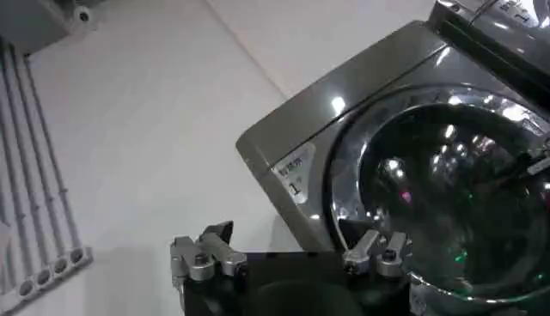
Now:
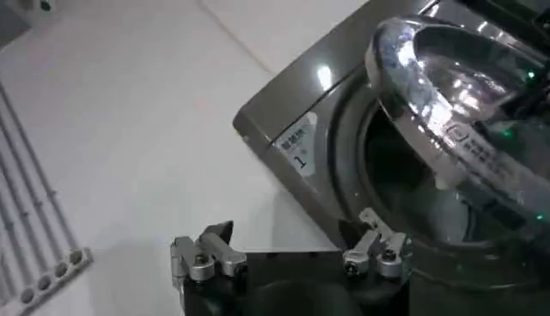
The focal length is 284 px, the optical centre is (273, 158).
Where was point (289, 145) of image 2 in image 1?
[286, 172]
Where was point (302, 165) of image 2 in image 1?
[296, 192]
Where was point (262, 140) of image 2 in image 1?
[262, 164]
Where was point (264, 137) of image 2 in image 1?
[263, 162]
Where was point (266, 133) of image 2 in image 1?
[266, 158]
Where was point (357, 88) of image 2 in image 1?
[354, 124]
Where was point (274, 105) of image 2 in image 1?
[276, 131]
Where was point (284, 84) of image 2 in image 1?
[289, 113]
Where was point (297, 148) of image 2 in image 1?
[293, 175]
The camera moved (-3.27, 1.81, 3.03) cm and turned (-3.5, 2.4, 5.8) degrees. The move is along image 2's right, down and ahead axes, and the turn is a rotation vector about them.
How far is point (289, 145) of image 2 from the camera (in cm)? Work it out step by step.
Same point in image 1: (286, 172)
Lens distortion: small
With the camera's turn undone = (286, 172) rotated by (3.5, -2.4, -5.8) degrees = (275, 154)
Shift in x = 275 − 289 = -14 px
Pixels from centre = 275 − 273 = 2 px
Depth = (focal length × move right − pixels from centre × move ahead) ÷ shift = (284 × (-3.27) − 2 × 3.03) ÷ (-14) = (-928.68 − 6.06) ÷ (-14) = -934.74 ÷ (-14) = 66.8 cm
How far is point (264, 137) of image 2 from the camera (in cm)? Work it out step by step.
Same point in image 1: (263, 162)
Lens distortion: small
With the camera's turn undone = (263, 162) rotated by (3.5, -2.4, -5.8) degrees = (251, 146)
Shift in x = 251 − 264 = -13 px
Pixels from centre = 251 − 273 = -22 px
Depth = (focal length × move right − pixels from centre × move ahead) ÷ shift = (284 × (-3.27) − (-22) × 3.03) ÷ (-13) = (-928.68 − (-66.66)) ÷ (-13) = -862.02 ÷ (-13) = 66.3 cm
